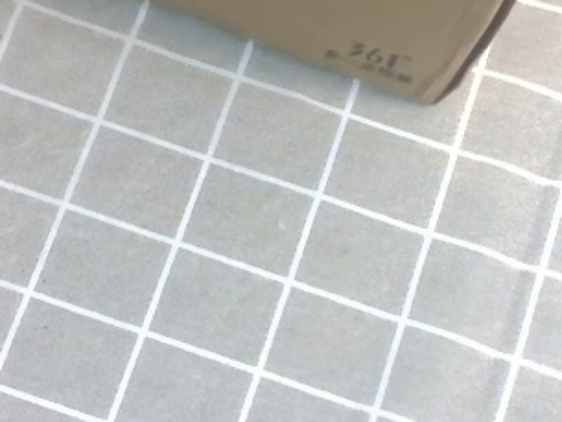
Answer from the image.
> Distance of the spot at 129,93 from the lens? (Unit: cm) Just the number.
46.5
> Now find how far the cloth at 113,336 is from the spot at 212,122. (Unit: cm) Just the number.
10.0
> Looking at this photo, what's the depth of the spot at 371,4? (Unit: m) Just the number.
0.422
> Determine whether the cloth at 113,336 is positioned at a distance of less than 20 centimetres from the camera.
no
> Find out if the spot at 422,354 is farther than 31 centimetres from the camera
yes
